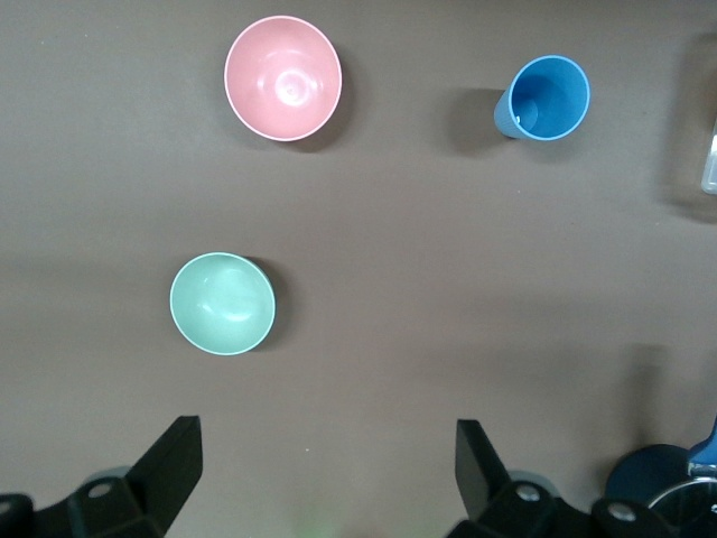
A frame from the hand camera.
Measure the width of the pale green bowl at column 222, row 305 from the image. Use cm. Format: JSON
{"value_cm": 13.3}

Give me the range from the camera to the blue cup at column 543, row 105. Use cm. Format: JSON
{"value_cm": 52.7}

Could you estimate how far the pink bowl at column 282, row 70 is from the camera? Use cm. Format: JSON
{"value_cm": 52.9}

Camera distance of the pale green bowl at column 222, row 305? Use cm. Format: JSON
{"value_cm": 59.8}

